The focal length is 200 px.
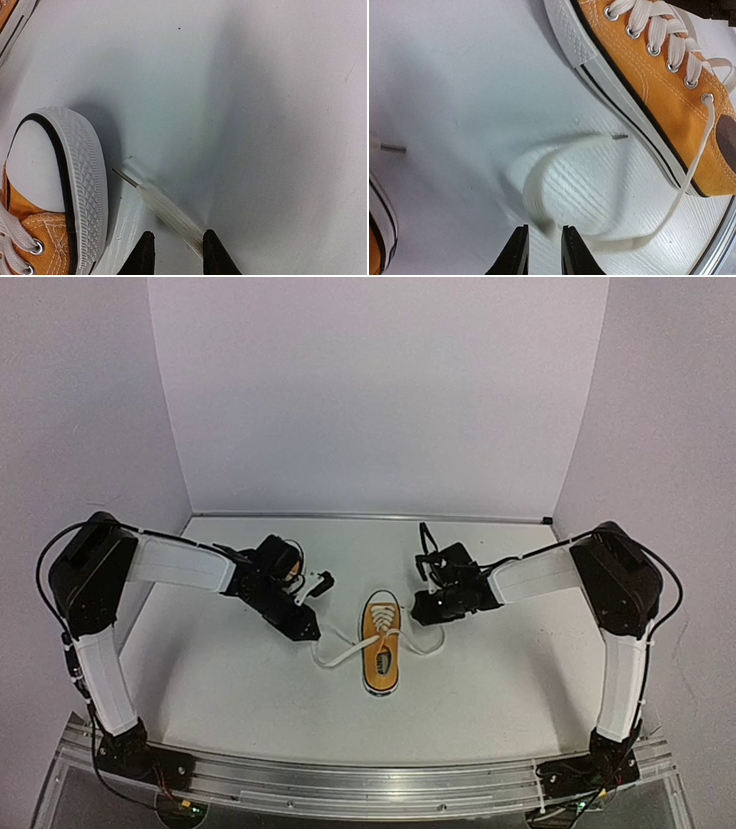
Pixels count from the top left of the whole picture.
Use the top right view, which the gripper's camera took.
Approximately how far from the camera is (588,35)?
0.340ft

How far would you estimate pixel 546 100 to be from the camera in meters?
0.125

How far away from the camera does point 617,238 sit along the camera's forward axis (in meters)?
0.139

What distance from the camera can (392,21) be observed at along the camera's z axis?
9.5cm

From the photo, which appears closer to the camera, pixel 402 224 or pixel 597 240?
pixel 402 224

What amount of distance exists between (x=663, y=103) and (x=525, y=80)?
0.299 ft

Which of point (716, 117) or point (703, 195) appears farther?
point (703, 195)

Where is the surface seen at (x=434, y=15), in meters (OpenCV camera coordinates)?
(-0.080, -0.083, 0.104)

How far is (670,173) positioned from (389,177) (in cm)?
21.7

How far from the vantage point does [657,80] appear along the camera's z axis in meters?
0.107

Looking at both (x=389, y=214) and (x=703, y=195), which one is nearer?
(x=389, y=214)

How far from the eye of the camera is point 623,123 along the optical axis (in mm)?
142

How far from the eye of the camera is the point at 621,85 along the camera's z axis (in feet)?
0.366

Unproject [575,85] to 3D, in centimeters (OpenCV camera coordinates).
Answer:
(2.0, -3.3, 13.1)

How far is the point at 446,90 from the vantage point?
108 millimetres

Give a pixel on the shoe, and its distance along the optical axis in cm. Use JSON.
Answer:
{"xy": [667, 97], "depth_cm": 10.9}

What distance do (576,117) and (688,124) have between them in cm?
8.0
